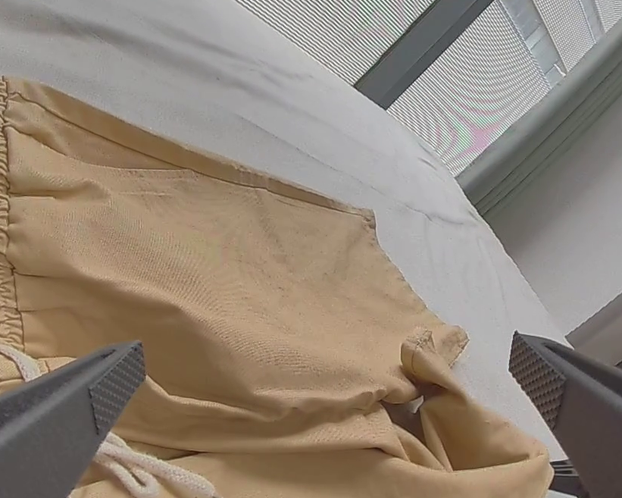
Between point (92, 168) and point (611, 289), the lens is nearest to point (92, 168).
Straight-line distance, point (611, 289) to point (528, 379): 208.8 centimeters.
Depth comparison of point (466, 227) and point (470, 173): the farther is point (470, 173).
